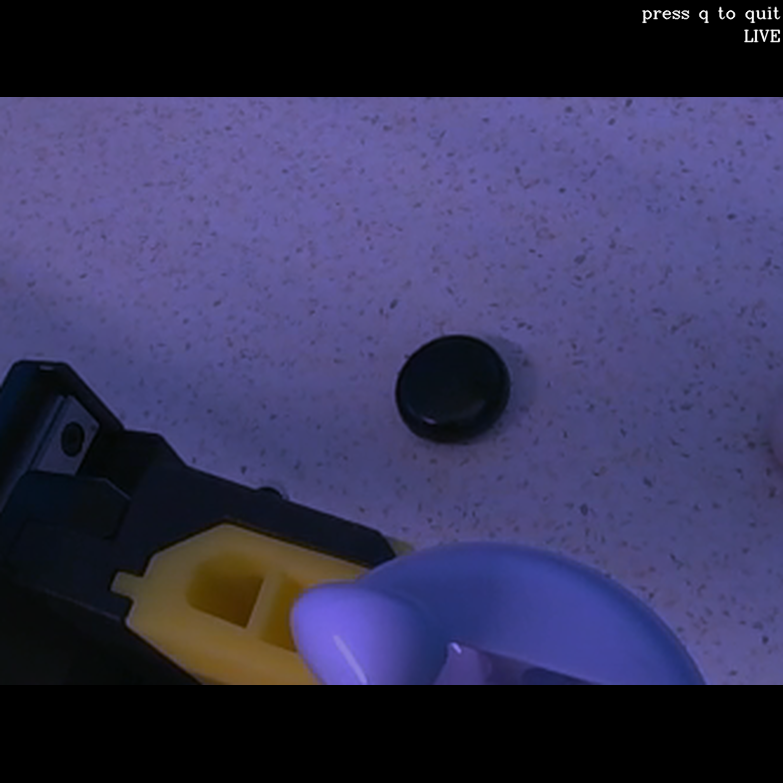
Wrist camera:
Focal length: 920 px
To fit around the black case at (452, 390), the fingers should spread 4.8 centimeters.
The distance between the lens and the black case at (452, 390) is 39.0 centimeters.
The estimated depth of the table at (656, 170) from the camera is 40.8 centimeters.
